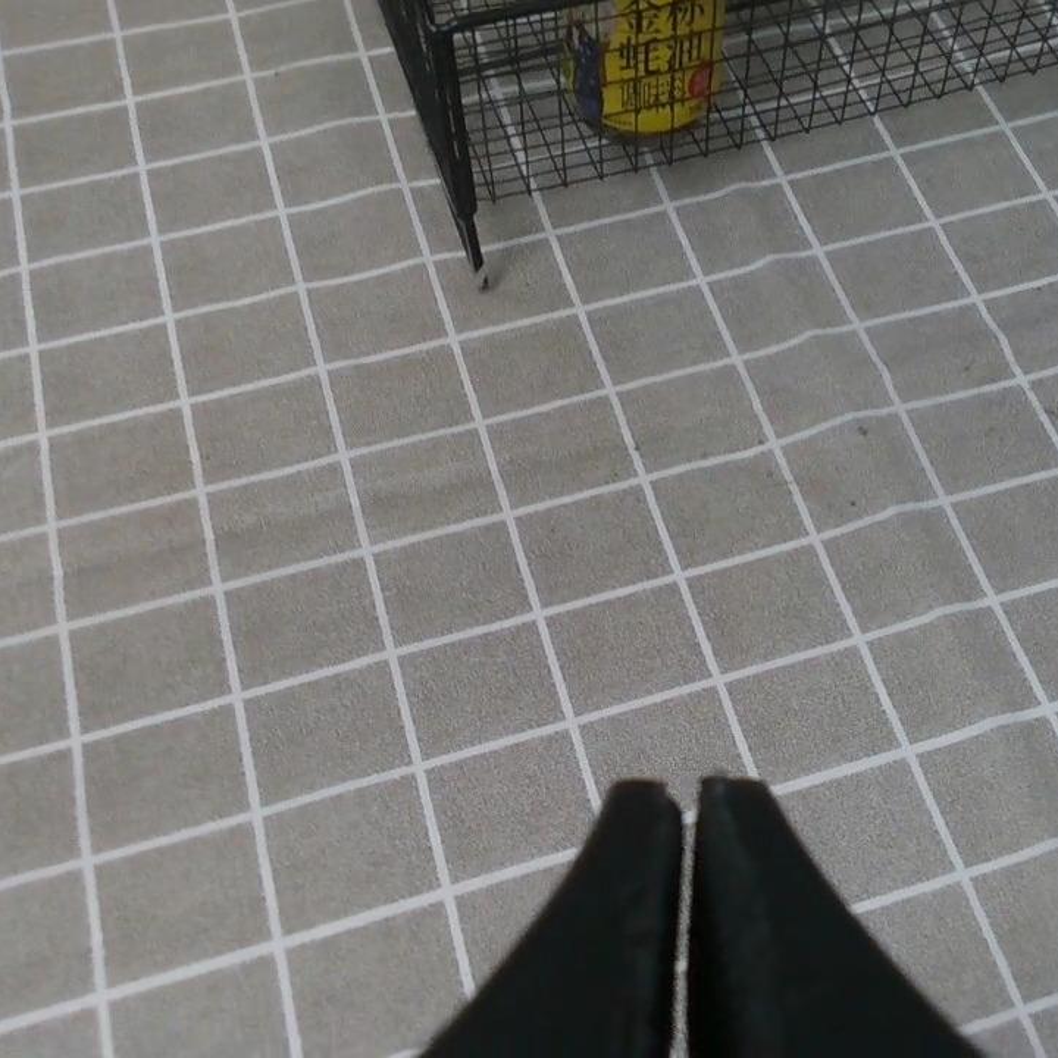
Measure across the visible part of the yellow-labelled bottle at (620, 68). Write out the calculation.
Real span: about 5.3 cm
Endpoints: (565, 68), (719, 68)
Apparent span = 719 - 565 = 154 px
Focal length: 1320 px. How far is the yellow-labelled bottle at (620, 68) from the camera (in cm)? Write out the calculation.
Depth = focal length * real span / apparent span = 1320 * 5.3 / 154 = 45.4 cm
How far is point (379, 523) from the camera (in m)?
0.444
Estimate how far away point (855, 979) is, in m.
0.082
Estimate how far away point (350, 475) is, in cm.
45.3
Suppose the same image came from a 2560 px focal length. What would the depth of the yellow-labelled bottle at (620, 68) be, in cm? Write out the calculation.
Depth = focal length * real span / apparent span = 2560 * 5.3 / 154 = 88.1 cm
